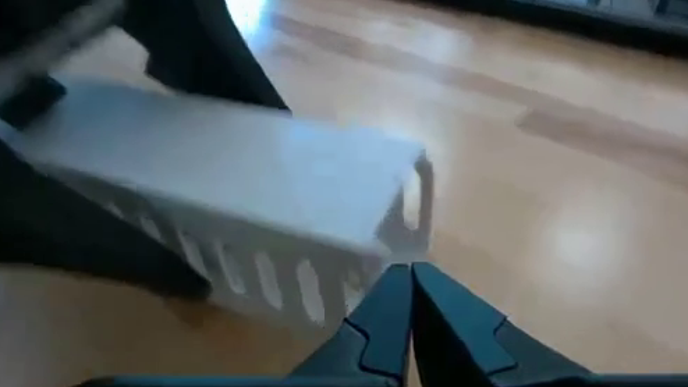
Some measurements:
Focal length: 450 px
depth of the spot at pixel [172, 10]
Options: 13 inches | 4 inches | 7 inches

7 inches

Tell me the distance from the viewpoint to the spot at pixel [53, 3].
Options: 11 inches | 6 inches

6 inches

how much further is the spot at pixel [658, 75] than the spot at pixel [472, 171] from the cam
Options: 5 inches | 3 inches

3 inches

camera to the spot at pixel [126, 163] distance pls
Options: 22 inches | 6 inches | 42 inches | 11 inches

6 inches

